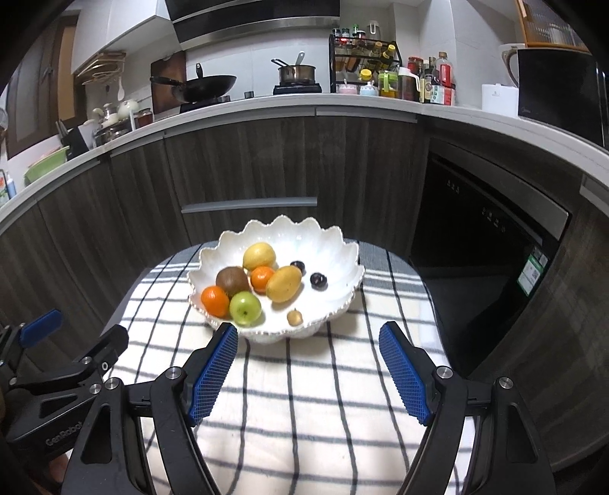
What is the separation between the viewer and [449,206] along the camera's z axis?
59.3 cm

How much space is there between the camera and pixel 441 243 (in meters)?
0.67

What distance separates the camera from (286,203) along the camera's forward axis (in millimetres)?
871

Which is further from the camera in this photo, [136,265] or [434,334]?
[136,265]

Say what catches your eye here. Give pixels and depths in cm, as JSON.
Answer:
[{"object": "white scalloped bowl", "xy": [335, 251], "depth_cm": 42.4}]

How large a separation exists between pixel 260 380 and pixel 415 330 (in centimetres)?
24.0

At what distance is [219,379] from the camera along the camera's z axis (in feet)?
0.28

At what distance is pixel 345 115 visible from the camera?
66.4cm

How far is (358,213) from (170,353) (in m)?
0.79

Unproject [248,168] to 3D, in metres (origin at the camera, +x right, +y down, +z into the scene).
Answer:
(-0.218, -0.346, 0.793)

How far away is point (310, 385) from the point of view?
0.27 metres

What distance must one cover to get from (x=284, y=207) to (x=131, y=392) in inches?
34.06

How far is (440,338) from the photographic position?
31.1 cm

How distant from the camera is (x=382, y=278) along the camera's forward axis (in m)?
0.42

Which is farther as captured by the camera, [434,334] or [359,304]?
[359,304]

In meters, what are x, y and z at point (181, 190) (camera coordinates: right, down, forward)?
(-0.523, -0.299, 0.841)

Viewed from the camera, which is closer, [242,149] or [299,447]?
[299,447]

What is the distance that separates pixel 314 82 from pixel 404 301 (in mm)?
945
